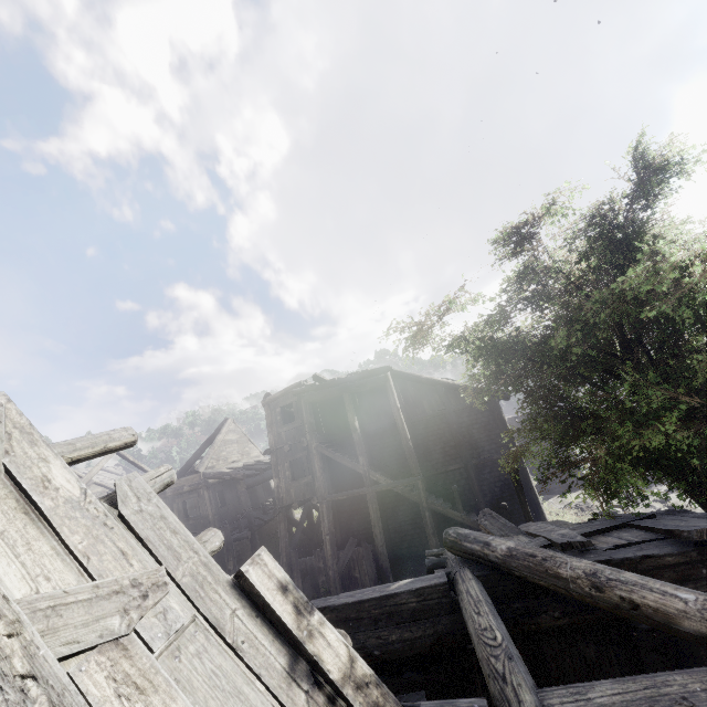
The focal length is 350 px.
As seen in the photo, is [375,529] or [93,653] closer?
[93,653]

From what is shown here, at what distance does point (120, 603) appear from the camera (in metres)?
2.31

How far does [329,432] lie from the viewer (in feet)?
65.7

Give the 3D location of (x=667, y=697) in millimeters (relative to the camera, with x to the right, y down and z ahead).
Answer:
(2417, 2647, 2719)

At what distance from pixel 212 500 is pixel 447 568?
16851mm

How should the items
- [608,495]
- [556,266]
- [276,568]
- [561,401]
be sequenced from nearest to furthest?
[276,568]
[608,495]
[556,266]
[561,401]

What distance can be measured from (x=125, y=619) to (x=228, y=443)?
22.6 m

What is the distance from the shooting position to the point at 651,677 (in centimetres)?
292

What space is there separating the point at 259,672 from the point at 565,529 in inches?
227

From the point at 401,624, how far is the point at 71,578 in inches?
177

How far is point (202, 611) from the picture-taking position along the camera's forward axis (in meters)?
2.61

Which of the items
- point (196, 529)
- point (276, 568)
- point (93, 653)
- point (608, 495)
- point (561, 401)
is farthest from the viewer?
point (196, 529)

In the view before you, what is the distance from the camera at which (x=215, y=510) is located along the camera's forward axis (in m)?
19.1

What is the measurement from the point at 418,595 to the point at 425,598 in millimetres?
111

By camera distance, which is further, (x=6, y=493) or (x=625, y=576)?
(x=625, y=576)

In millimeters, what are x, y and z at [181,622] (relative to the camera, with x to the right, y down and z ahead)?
(-1203, 1883, 2475)

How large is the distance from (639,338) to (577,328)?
4.04m

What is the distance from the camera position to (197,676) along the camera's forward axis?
229cm

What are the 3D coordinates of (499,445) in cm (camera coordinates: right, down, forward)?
(758, 477, 1830)

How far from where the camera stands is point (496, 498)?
17.7 metres

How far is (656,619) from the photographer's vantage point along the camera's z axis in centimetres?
338

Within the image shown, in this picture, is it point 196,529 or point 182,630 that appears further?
point 196,529

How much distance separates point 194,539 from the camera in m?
3.06
